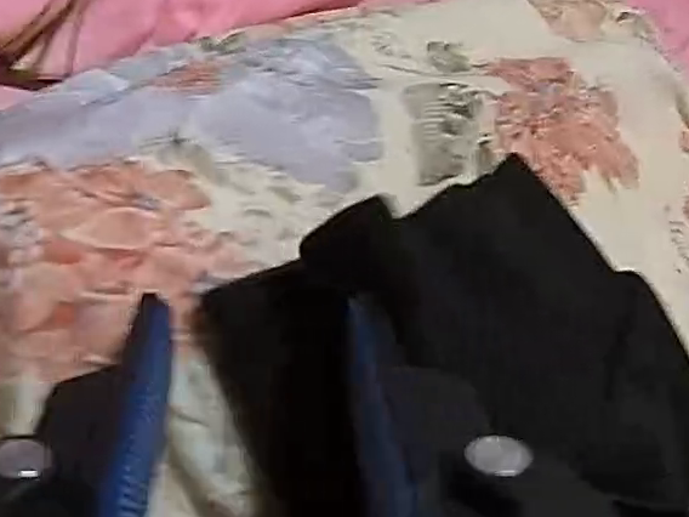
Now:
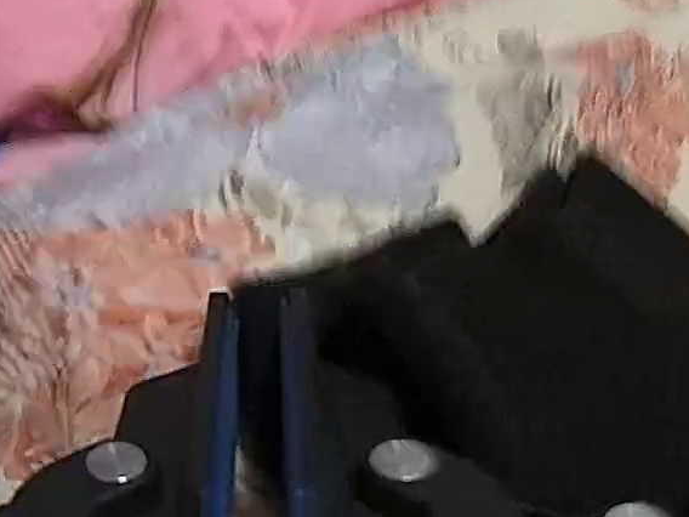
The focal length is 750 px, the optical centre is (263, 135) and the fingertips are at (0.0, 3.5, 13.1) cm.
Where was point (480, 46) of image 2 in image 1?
[410, 52]
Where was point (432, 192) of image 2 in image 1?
[353, 177]
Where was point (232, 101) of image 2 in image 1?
[174, 70]
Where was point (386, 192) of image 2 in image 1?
[312, 170]
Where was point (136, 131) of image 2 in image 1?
[78, 87]
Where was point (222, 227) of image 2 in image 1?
[161, 181]
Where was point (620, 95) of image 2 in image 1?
[535, 116]
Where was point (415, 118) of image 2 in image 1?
[343, 109]
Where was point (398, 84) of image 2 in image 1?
[329, 76]
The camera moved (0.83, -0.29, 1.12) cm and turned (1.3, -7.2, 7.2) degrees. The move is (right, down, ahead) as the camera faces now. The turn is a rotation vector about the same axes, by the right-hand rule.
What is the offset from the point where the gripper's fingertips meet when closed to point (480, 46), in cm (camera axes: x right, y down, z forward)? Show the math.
Same point in image 1: (410, 52)
Lens distortion: too large to triangulate
Estimated depth ≈ 26.1 cm
Right of the camera ≈ 7.8 cm
Down from the camera ≈ -3.2 cm
Offset = (right, down, depth) − fingertips = (7.8, -3.2, 26.1) − (0.0, 3.5, 13.1) = (7.8, -6.7, 13.0) cm
Between the fingers? no
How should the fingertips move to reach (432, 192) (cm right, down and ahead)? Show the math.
Same point in image 1: (353, 177)
Lens distortion: too large to triangulate
Estimated depth ≈ 18.4 cm
Right of the camera = (x − centre x) × depth ÷ focal length = (432 − 263) × 18.4 ÷ 750 = 4.1 cm
Down from the camera = (y − centre y) × depth ÷ focal length = (192 − 135) × 18.4 ÷ 750 = 1.4 cm
Offset = (right, down, depth) − fingertips = (4.1, 1.4, 18.4) − (0.0, 3.5, 13.1) = (4.1, -2.1, 5.3) cm
Between the fingers? no
